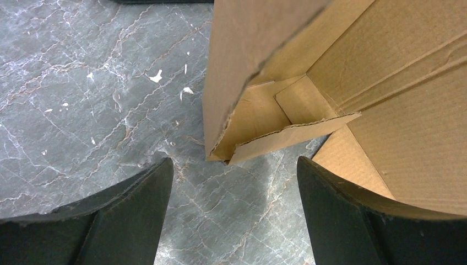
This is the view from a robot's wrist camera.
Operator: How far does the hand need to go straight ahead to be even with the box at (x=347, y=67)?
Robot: 5.6 cm
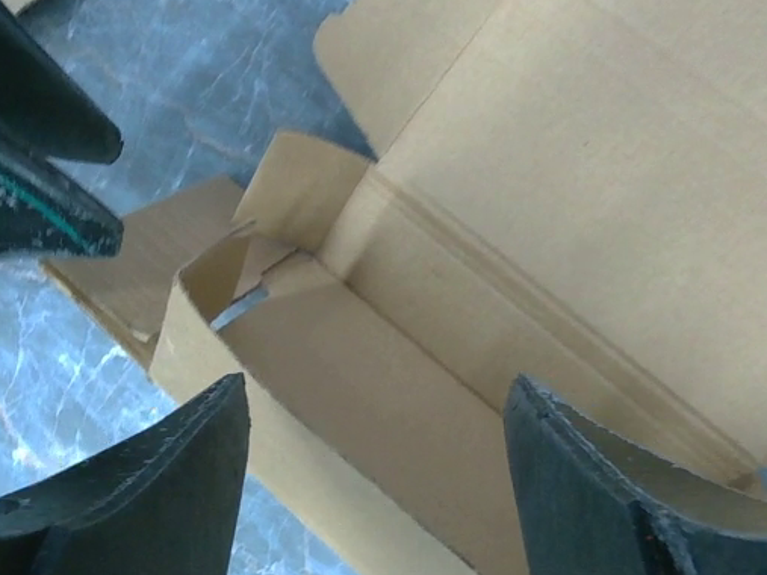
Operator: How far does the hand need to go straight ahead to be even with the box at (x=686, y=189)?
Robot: 9.3 cm
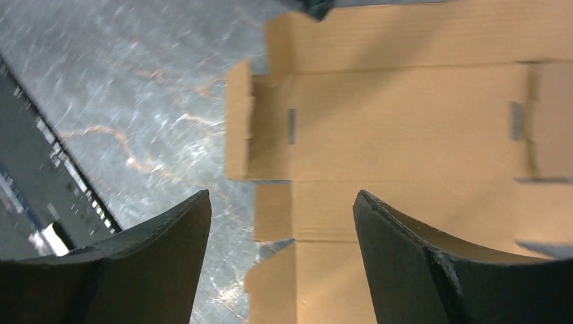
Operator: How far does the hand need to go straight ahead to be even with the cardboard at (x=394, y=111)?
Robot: 10.1 cm
